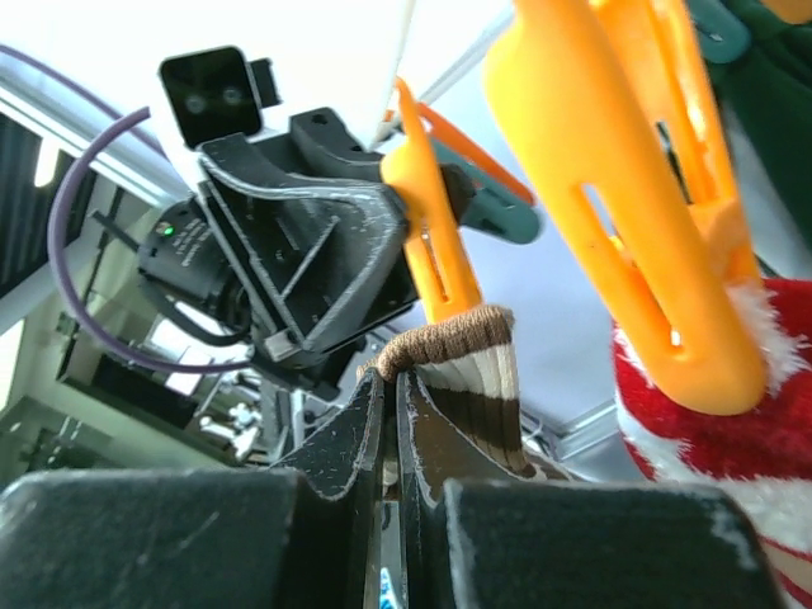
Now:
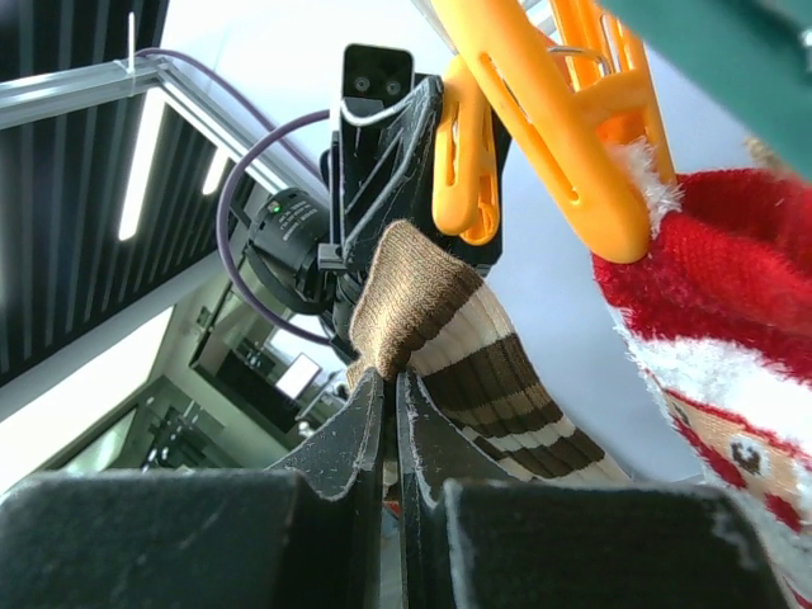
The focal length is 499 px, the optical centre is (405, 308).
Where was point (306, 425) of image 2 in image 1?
[208, 420]
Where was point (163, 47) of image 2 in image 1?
out of view
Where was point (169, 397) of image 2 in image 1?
[38, 418]
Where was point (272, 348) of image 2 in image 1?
[153, 346]
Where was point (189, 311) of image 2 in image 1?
[45, 320]
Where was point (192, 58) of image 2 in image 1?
[13, 49]
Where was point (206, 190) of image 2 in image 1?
[38, 183]
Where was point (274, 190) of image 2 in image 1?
[147, 196]
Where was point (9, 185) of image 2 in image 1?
out of view
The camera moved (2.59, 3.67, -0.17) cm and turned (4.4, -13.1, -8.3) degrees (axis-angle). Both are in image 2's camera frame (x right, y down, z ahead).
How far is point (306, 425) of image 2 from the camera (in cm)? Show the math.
Same point in image 1: (208, 420)
Lens distortion: small
With the camera's turn undone = (208, 420) rotated by (-4.4, 13.1, 8.3) degrees = (313, 432)
Shift in x = 313 - 306 = 7 px, too small to triangulate
Estimated depth: about 327.9 cm
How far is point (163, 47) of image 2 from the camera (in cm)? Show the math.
Same point in image 1: out of view, so can't triangulate
Estimated depth: about 65.6 cm
